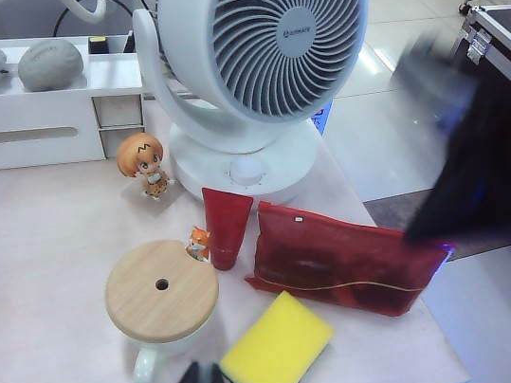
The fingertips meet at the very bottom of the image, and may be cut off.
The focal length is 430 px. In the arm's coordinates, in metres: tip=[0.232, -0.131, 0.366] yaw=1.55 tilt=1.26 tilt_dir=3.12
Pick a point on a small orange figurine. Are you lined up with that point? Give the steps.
Small orange figurine: pixel (145, 163)
Going straight down, the gripper lands: below the image
Gap right in the image: about -0.109 m
Gap up in the image: about 0.340 m
Image right, in the arm's axes = (cos(yaw), sin(yaw)) = (cos(1.55), sin(1.55)) = (0.021, 1.000)
Image up, in the arm's axes = (-sin(yaw), cos(yaw)) = (-1.000, 0.021)
Move = gap right * image right + gap up * image up = -0.109 * (0.021, 1.000) + 0.340 * (-1.000, 0.021) = (-0.342, -0.102) m
Target = tip + move = (0.232, -0.131) + (-0.342, -0.102) = (-0.110, -0.233) m
Length of the move = sqrt((-0.342)^2 + (-0.102)^2) = 0.357 m
Lined up (within 0.02 m)? 0.357 >= 0.02, so no
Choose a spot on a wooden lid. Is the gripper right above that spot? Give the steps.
Wooden lid: pixel (160, 290)
Going straight down, the gripper lands: below the image
Gap right in the image: about -0.066 m
Gap up in the image: about 0.171 m
Image right, in the arm's axes = (cos(yaw), sin(yaw)) = (cos(1.55), sin(1.55)) = (0.021, 1.000)
Image up, in the arm's axes = (-sin(yaw), cos(yaw)) = (-1.000, 0.021)
Move = gap right * image right + gap up * image up = -0.066 * (0.021, 1.000) + 0.171 * (-1.000, 0.021) = (-0.172, -0.062) m
Target = tip + move = (0.232, -0.131) + (-0.172, -0.062) = (0.060, -0.193) m
Length of the move = sqrt((-0.172)^2 + (-0.062)^2) = 0.183 m
Lined up (within 0.02 m)? 0.183 >= 0.02, so no
